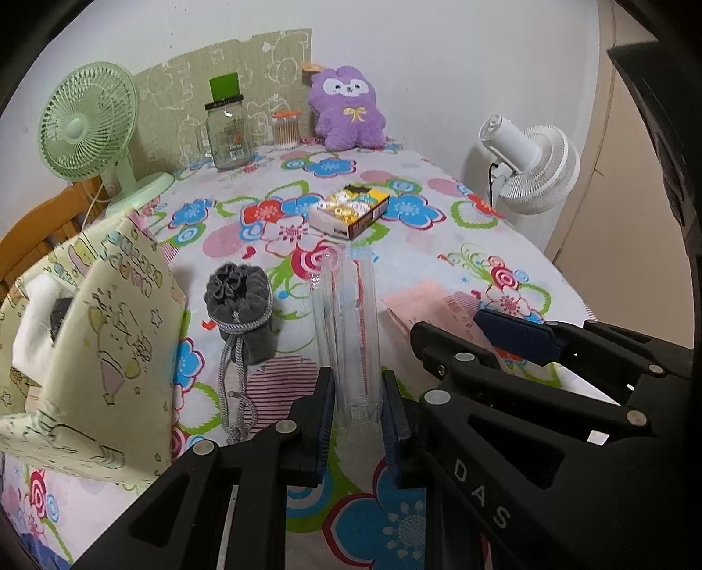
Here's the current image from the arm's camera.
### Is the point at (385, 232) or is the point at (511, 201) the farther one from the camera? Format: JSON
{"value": "point at (511, 201)"}

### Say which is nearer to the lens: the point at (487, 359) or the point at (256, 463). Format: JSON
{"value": "point at (256, 463)"}

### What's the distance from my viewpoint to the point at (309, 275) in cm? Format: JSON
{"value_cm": 21.8}

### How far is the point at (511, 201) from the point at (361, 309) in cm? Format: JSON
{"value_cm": 67.3}

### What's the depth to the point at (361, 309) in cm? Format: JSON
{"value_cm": 13.4}

